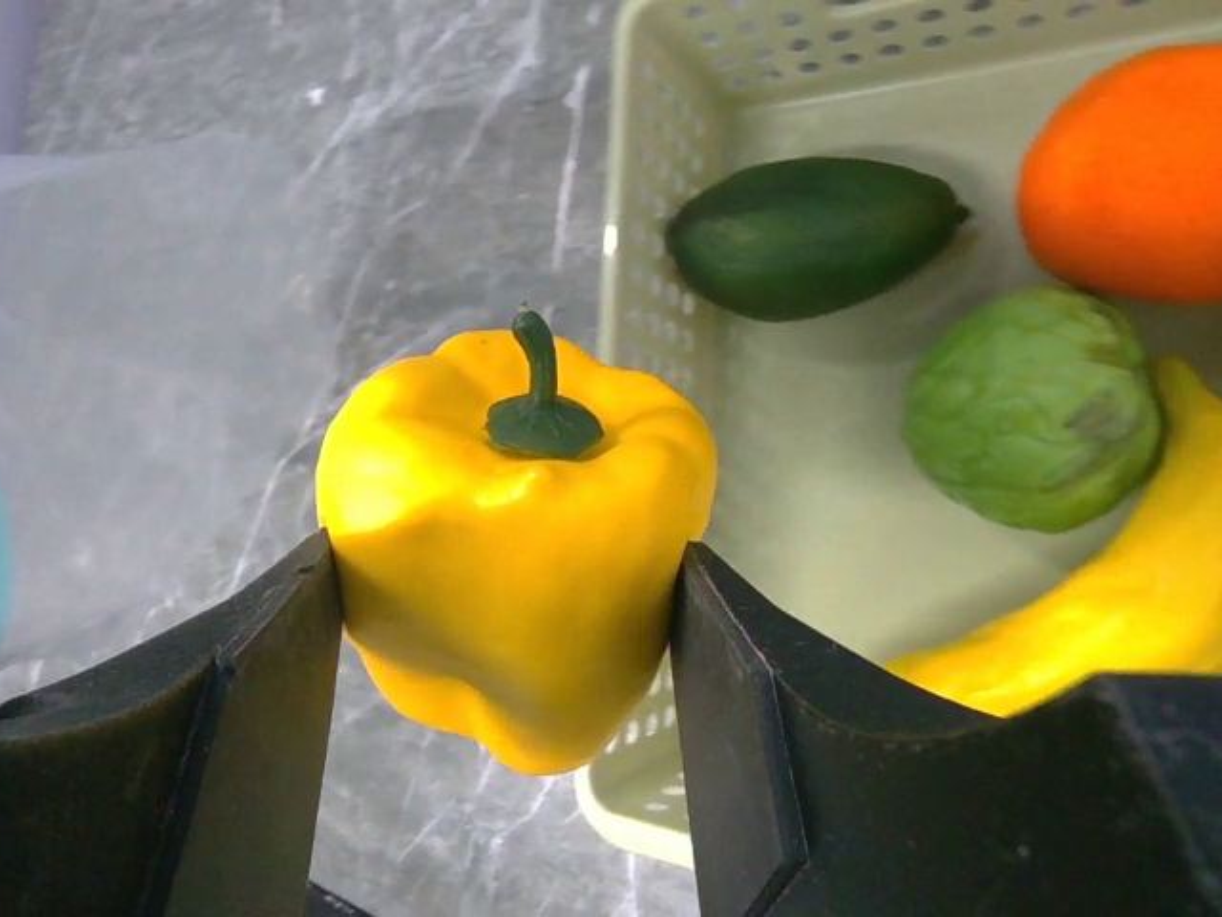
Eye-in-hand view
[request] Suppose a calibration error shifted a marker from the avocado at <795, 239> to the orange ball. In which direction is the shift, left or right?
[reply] Right.
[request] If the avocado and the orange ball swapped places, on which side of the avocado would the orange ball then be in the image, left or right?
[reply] Left.
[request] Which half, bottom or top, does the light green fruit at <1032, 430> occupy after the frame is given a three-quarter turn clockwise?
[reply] Top.
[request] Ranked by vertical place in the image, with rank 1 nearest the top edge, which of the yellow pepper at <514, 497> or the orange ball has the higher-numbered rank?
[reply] The yellow pepper.
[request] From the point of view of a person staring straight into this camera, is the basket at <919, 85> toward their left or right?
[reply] Left.
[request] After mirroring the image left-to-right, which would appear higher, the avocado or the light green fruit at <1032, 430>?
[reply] The avocado.
